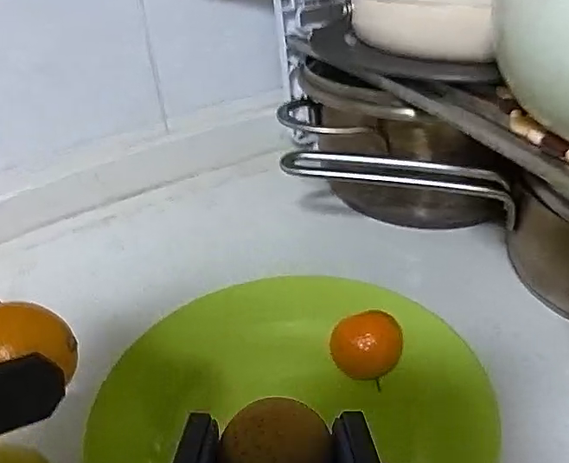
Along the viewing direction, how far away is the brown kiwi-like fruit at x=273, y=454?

approximately 0.105 metres

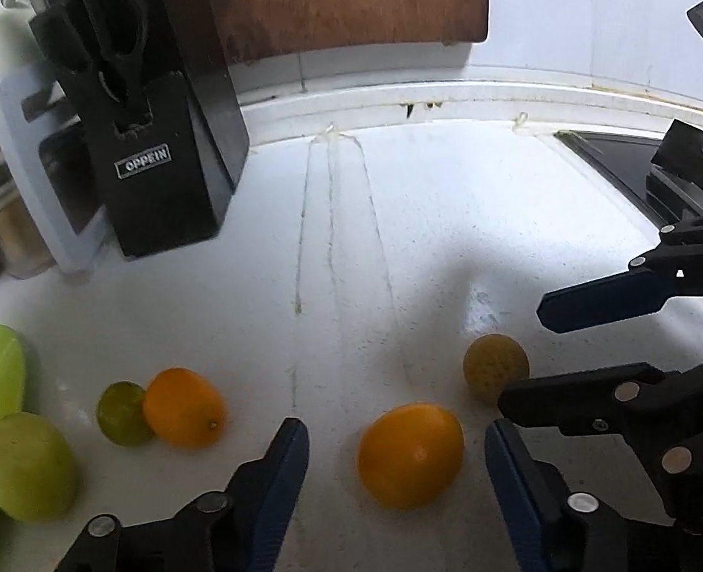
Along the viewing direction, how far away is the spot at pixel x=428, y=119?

approximately 0.394 metres

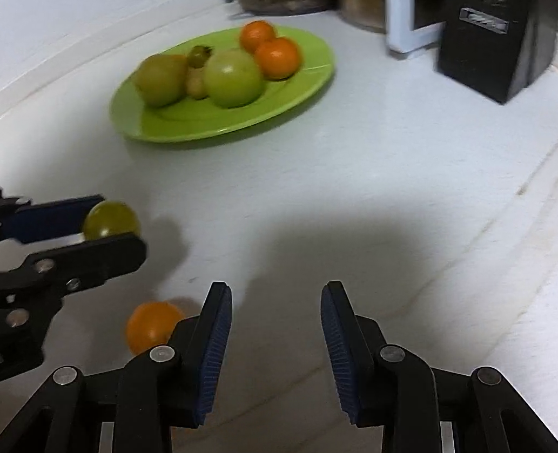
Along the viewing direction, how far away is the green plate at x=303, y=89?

approximately 0.240 metres

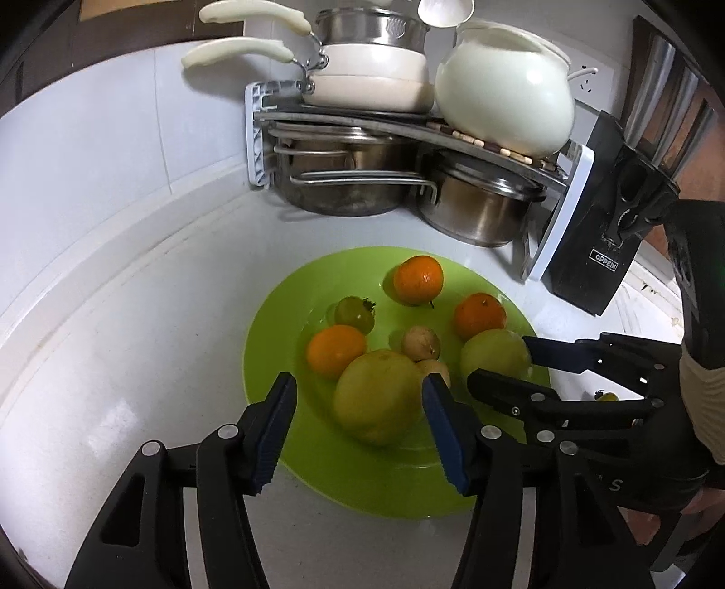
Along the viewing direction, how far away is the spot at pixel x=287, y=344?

approximately 0.181 metres

